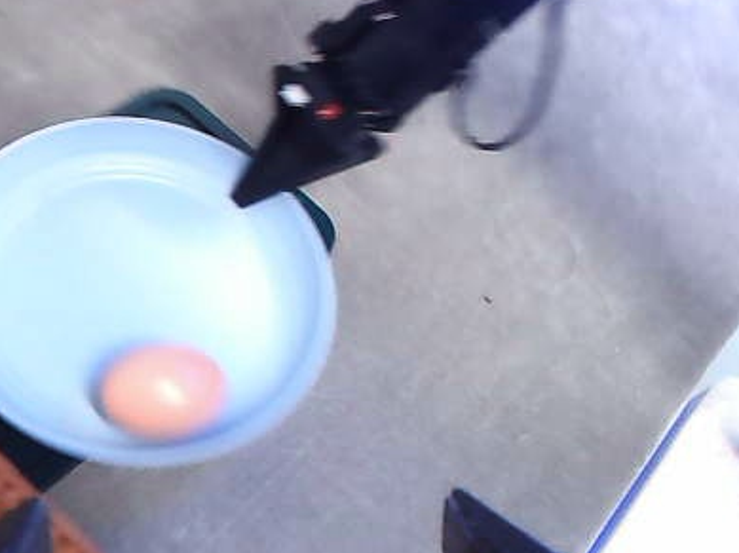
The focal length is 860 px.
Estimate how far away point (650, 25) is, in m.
0.751
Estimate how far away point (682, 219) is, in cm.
63.0
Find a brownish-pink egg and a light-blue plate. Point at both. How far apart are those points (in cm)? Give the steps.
Brownish-pink egg: at (162, 390), depth ~ 42.3 cm
Light-blue plate: at (97, 242), depth ~ 49.6 cm
Gap across the image ~ 9.1 cm
Depth gap = 49.6 - 42.3 = 7.3 cm
Straight-line distance = sqrt(gap across the image**2 + depth gap**2) = sqrt(9.1**2 + 7.3**2) = 11.7 cm
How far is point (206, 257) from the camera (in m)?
0.505
